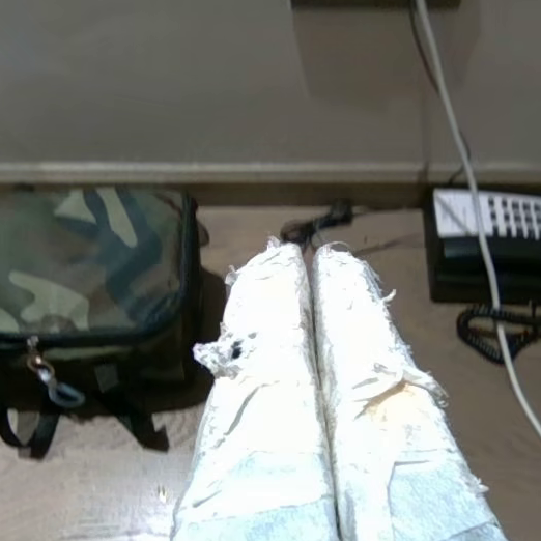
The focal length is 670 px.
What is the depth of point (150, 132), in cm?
87.3
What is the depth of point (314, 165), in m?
0.919
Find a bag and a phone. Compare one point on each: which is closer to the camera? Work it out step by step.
Bag: at (45, 264), depth ≈ 72.2 cm
Phone: at (511, 245), depth ≈ 84.6 cm
Depths: 72.2 < 84.6
Closer: bag
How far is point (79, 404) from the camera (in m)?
0.799
